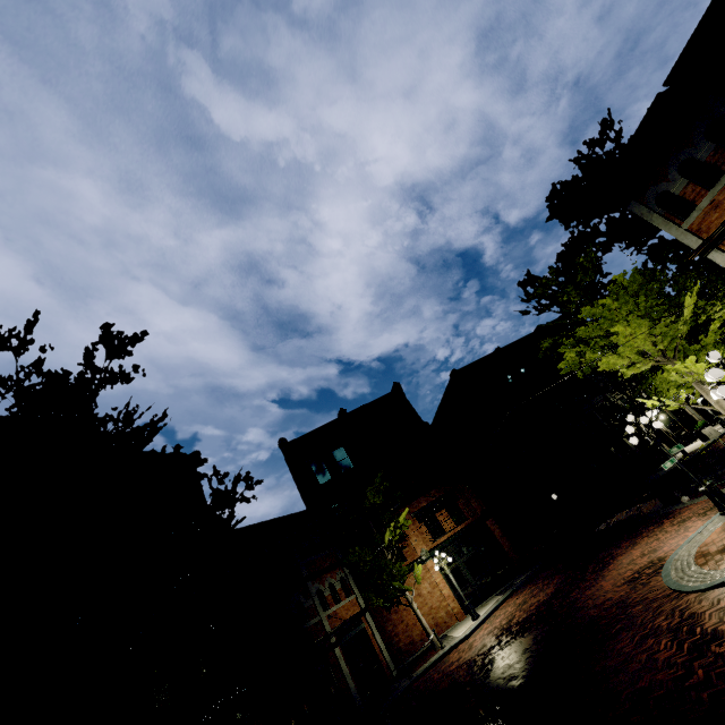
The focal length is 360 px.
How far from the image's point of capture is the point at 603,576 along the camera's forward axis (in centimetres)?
1355

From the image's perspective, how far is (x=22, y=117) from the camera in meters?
77.7

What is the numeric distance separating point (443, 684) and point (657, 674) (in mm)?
9786

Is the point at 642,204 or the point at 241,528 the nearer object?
the point at 642,204

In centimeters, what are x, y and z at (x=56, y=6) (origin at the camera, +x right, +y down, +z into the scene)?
(-6667, -7752, 7888)

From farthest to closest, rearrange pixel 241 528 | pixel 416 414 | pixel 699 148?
1. pixel 416 414
2. pixel 241 528
3. pixel 699 148

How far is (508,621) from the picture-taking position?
52.3 ft

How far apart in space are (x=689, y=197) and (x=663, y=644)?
1166cm

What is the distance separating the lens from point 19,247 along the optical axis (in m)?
78.2

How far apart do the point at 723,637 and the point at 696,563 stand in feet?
13.5

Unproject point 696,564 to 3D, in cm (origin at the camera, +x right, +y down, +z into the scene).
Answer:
(882, 535, 959)

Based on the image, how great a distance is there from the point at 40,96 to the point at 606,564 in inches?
4864

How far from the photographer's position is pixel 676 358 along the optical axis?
12.5 meters

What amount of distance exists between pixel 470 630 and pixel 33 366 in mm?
20629

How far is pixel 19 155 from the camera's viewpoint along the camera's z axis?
78.1 m

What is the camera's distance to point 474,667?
13281 millimetres

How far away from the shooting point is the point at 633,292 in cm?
1255

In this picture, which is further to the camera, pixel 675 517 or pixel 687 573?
pixel 675 517

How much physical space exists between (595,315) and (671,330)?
2176 mm

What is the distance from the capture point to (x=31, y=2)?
248 feet

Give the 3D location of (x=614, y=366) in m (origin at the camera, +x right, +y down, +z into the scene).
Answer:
(9.01, 0.14, 12.95)

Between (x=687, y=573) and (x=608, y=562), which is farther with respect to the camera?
(x=608, y=562)

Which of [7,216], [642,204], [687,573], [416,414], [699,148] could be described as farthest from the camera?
[7,216]
